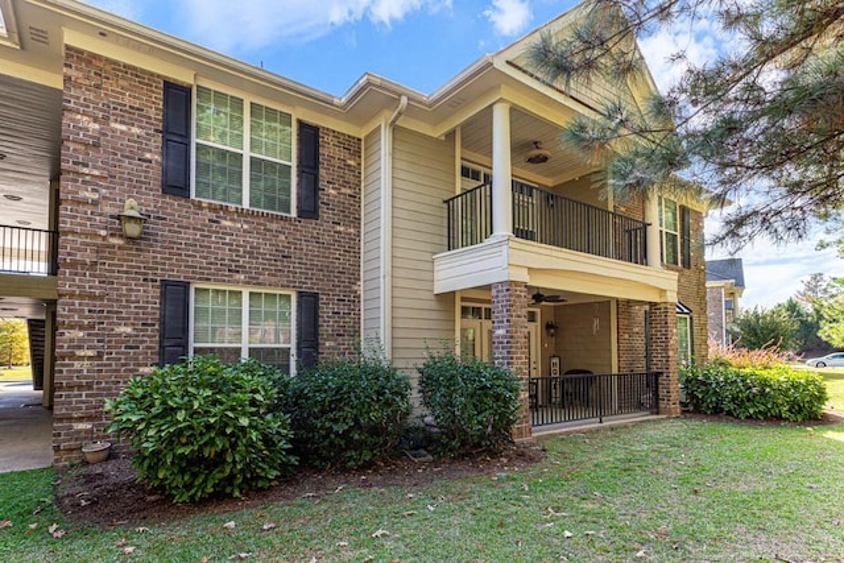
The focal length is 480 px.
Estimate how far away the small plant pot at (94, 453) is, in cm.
585.7
